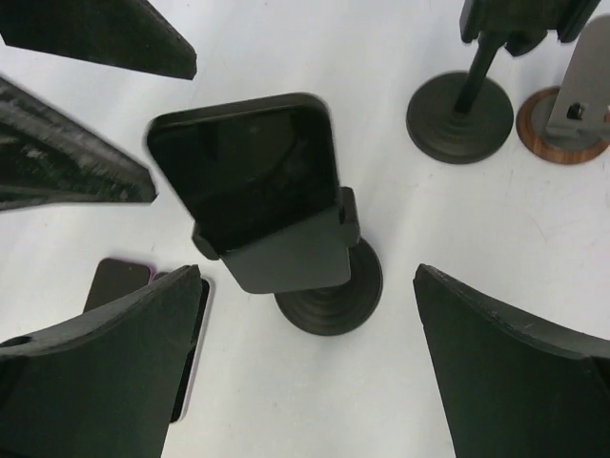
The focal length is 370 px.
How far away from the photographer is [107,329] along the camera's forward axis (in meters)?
0.084

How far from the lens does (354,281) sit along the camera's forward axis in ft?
1.218

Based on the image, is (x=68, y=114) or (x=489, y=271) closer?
(x=489, y=271)

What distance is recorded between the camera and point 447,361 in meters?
0.116

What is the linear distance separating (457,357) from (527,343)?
0.118 ft

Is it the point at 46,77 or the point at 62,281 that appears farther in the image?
the point at 46,77

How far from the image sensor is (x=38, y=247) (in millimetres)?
449

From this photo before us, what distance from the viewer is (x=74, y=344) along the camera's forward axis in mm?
73

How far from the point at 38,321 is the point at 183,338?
40.0cm

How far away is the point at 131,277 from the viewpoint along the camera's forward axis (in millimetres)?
413

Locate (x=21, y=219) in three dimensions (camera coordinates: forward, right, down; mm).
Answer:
(465, -363, -15)

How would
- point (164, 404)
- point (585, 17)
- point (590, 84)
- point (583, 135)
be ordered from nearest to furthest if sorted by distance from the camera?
point (164, 404), point (585, 17), point (590, 84), point (583, 135)

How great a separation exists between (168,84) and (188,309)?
0.444 m

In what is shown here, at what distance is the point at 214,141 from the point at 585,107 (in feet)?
1.169

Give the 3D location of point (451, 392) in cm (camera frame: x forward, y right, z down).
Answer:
(11.3, 4.3, 4.9)

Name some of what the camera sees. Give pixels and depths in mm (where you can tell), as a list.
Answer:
- wooden disc [540, 143]: 387 mm
- black phone stand [329, 286]

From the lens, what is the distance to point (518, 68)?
425 mm

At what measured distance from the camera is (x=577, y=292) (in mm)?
350
